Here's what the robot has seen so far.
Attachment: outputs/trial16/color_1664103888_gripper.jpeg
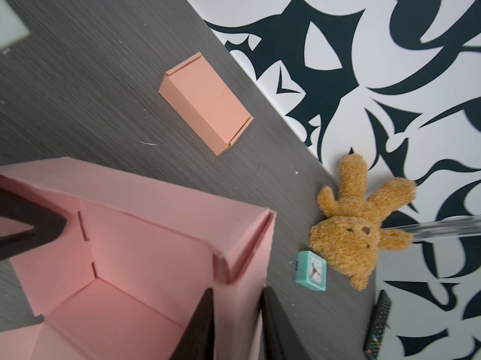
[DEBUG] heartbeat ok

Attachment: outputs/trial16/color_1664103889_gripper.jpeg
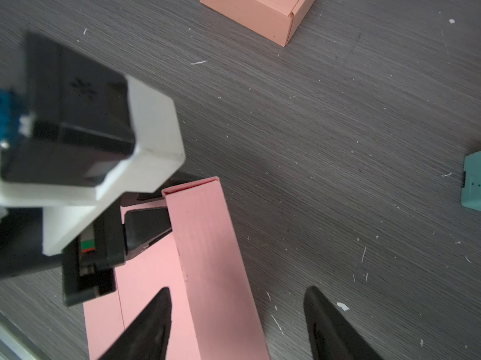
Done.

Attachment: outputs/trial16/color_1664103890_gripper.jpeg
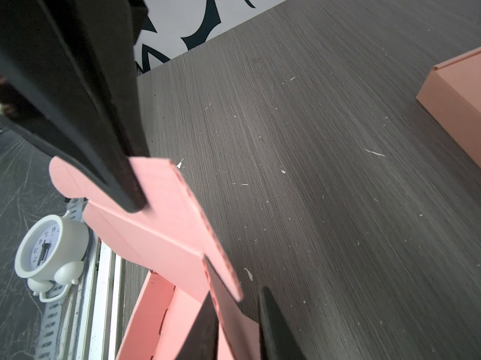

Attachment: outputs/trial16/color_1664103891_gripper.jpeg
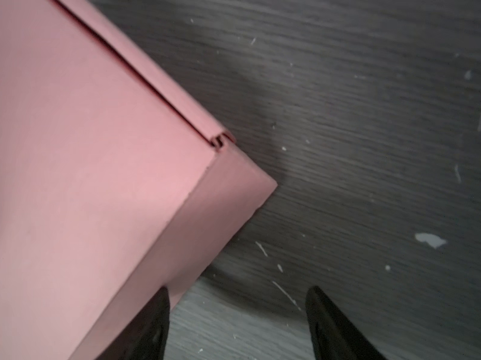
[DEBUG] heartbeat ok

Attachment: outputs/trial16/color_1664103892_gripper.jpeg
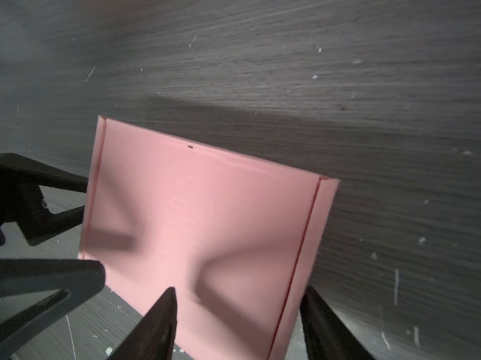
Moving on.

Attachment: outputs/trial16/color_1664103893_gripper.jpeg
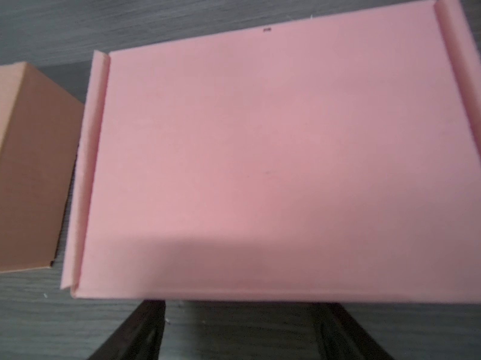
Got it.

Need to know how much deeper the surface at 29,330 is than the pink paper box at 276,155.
3.7 cm
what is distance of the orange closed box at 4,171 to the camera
10.1 cm
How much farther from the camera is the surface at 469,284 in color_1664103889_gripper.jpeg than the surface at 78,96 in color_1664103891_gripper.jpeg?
14.5 cm
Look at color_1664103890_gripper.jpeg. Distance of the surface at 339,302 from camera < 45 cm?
yes
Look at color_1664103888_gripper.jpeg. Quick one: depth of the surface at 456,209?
57.1 cm
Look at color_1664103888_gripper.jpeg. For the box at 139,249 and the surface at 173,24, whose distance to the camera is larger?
the surface at 173,24
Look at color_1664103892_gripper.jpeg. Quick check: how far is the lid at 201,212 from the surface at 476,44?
14.3 cm
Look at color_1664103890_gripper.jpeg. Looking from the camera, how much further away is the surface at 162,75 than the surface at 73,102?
42.8 cm
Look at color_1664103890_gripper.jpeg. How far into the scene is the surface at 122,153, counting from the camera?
8.2 cm
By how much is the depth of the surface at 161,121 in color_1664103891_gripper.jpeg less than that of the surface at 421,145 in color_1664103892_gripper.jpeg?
3.0 cm
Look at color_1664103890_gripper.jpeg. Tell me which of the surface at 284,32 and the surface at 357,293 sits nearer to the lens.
the surface at 357,293
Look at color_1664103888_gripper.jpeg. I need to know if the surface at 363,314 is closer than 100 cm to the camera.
yes
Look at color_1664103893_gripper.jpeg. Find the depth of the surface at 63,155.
13.0 cm
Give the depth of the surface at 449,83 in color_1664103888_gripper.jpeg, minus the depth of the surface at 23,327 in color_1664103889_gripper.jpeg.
18.9 cm
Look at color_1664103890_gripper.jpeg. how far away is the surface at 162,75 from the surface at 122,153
49.4 cm
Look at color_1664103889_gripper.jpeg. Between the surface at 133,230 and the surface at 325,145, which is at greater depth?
the surface at 325,145
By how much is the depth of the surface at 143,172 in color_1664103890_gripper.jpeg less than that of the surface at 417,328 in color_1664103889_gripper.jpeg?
12.7 cm
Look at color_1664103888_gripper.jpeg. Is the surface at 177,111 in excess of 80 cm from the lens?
no
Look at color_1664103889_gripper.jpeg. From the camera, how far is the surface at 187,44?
29.4 cm
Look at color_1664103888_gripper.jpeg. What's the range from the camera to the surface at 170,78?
32.9 cm
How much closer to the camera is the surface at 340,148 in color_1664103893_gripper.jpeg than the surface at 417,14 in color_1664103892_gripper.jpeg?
2.1 cm
